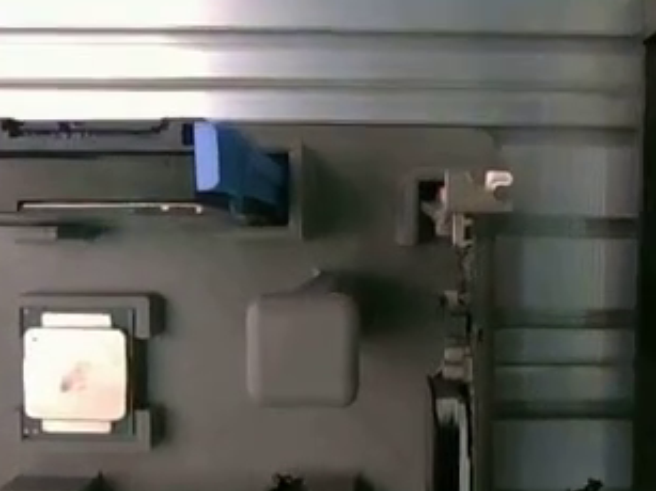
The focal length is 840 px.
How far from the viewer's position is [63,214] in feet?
0.75

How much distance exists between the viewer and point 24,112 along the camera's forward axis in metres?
0.38

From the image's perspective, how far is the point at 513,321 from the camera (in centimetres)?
36.1

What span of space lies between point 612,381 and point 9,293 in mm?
262

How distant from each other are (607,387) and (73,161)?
0.815ft

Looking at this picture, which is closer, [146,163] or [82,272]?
[146,163]

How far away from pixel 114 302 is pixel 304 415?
93 millimetres

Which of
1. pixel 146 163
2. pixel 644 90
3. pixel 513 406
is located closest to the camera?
pixel 146 163

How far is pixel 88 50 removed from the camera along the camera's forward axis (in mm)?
373

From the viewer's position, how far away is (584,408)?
359mm

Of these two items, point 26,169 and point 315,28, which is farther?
point 315,28

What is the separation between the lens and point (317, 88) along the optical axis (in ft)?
1.20

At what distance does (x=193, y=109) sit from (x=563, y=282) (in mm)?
177

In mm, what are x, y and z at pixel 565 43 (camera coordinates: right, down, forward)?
(102, -87, 356)

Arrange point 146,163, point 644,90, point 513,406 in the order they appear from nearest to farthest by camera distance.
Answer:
point 146,163 < point 644,90 < point 513,406

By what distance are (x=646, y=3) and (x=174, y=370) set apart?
25.1 centimetres

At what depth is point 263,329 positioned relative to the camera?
22.2 cm

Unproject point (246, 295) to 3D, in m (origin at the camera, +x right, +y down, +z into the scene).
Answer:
(-0.034, 0.021, 0.362)

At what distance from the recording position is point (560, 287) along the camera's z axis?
1.178ft

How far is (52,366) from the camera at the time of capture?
35.3cm

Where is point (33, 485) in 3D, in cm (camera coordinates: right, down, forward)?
(-12.1, 9.9, 35.6)

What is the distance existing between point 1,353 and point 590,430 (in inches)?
10.08

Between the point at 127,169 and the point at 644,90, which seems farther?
the point at 644,90
